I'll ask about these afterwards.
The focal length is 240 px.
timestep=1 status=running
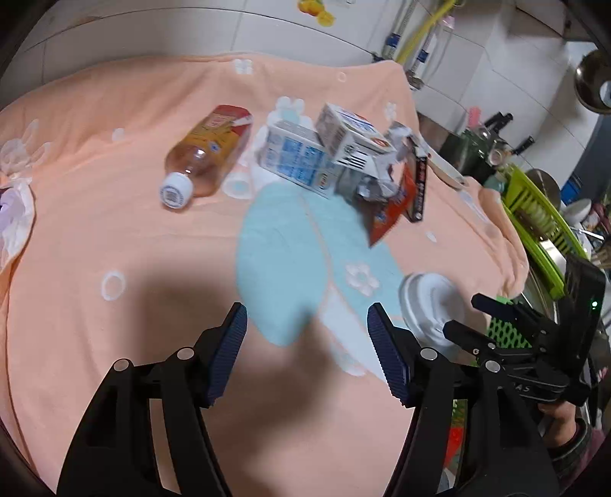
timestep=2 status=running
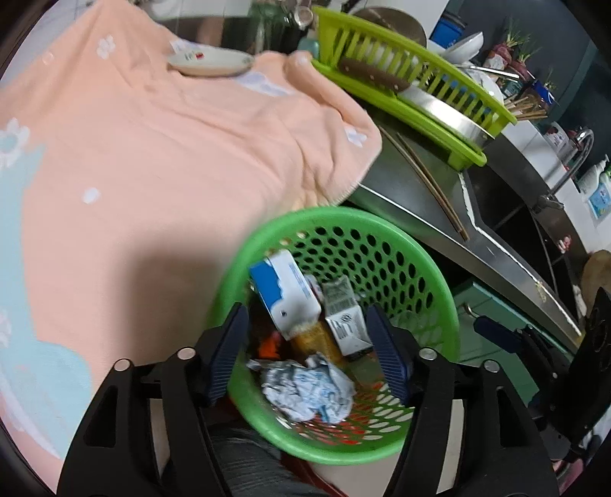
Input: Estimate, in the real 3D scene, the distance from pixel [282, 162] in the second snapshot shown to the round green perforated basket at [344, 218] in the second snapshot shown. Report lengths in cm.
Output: 9.7 centimeters
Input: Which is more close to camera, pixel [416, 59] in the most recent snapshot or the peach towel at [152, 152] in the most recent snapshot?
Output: the peach towel at [152, 152] in the most recent snapshot
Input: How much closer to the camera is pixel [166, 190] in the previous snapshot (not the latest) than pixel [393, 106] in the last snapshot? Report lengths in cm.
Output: 16.2 centimeters
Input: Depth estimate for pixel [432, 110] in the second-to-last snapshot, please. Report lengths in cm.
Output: 61.5 centimeters
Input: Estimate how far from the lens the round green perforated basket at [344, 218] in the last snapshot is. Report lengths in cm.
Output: 27.2 centimeters
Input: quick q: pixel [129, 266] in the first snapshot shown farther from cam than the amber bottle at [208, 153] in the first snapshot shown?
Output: no
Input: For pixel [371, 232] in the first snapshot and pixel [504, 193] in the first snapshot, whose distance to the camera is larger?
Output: pixel [504, 193] in the first snapshot
